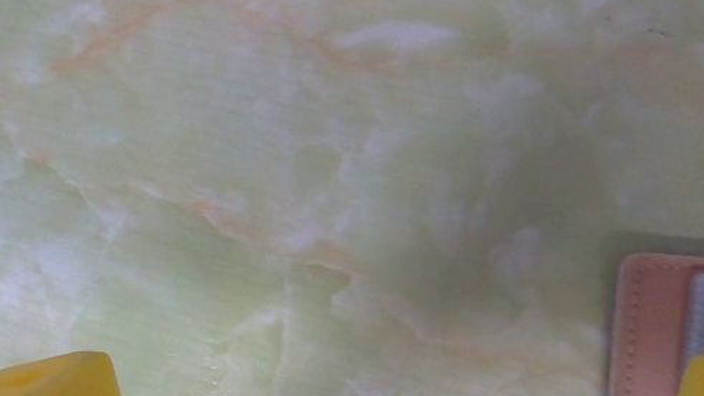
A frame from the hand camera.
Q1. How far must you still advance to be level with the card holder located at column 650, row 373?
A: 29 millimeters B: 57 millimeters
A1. A: 29 millimeters

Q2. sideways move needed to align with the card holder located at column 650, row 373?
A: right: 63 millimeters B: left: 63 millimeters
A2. A: right: 63 millimeters

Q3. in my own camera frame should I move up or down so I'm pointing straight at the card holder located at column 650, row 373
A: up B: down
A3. B: down

